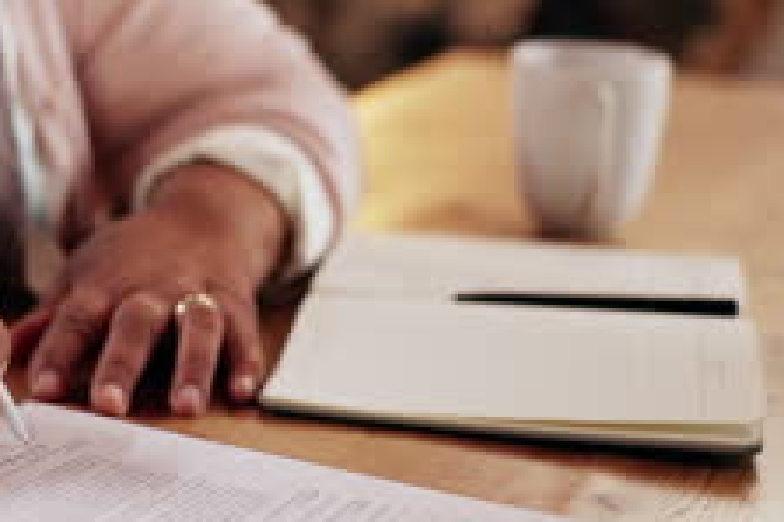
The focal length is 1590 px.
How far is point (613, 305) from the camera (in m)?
1.011
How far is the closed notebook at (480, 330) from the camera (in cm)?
91.5
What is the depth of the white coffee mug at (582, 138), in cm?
121.9
